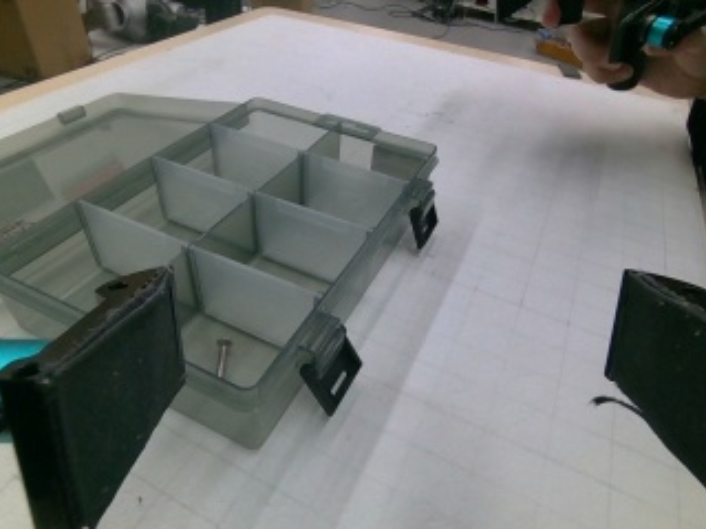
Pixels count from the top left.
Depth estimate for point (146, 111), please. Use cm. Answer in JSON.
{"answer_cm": 36.1}
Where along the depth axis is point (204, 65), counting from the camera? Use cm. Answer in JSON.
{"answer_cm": 47.2}
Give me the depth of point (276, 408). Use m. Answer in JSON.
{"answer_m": 0.177}
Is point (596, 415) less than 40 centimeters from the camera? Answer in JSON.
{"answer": true}
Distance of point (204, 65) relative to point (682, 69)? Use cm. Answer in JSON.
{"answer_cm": 41.0}
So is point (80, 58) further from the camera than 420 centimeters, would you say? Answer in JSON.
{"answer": false}
